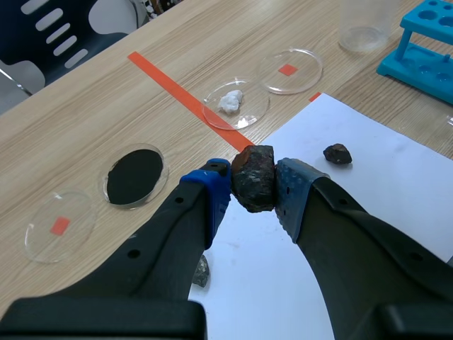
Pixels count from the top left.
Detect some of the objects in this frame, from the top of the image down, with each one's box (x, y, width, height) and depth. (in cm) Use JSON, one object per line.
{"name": "blue test tube rack", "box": [377, 0, 76, 104], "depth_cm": 32.2}
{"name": "clear plastic cup", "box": [339, 0, 60, 52], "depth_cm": 35.2}
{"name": "dark blue chair", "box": [0, 0, 127, 86], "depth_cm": 90.9}
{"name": "petri dish", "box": [258, 47, 65, 47], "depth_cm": 38.9}
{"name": "orange tape strip", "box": [128, 52, 125, 100], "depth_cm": 34.4}
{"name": "petri dish", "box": [202, 77, 68, 53], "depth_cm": 36.9}
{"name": "white powder clump", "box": [218, 90, 25, 25], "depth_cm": 36.0}
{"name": "white paper sheet", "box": [190, 94, 263, 246], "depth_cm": 24.7}
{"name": "petri dish", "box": [99, 144, 70, 65], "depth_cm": 33.8}
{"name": "black powder", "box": [106, 149, 58, 56], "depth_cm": 33.8}
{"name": "petri dish", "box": [25, 190, 71, 74], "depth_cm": 33.0}
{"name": "orange tape strip", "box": [50, 217, 20, 19], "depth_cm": 32.8}

